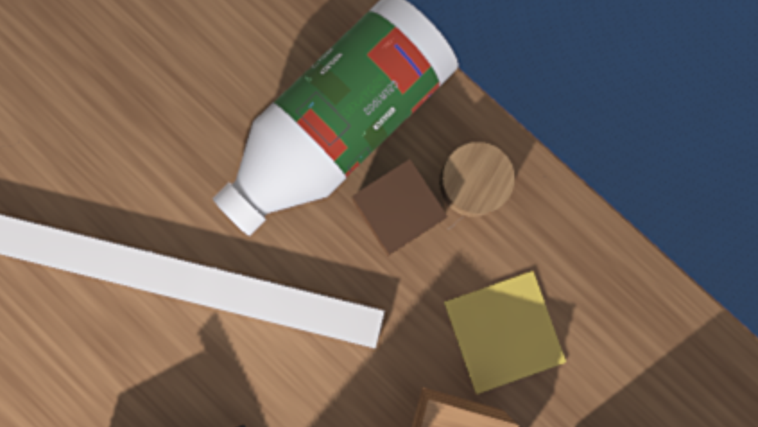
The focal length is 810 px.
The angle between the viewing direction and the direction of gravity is 5 degrees.
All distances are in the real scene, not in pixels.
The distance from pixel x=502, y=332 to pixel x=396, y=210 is 10.1 centimeters.
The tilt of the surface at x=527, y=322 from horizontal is 0 degrees.
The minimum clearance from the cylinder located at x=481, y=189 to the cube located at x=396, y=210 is 0.9 centimeters.
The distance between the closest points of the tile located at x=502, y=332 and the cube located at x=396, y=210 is 4.1 centimeters.
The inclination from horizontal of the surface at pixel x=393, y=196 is 0 degrees.
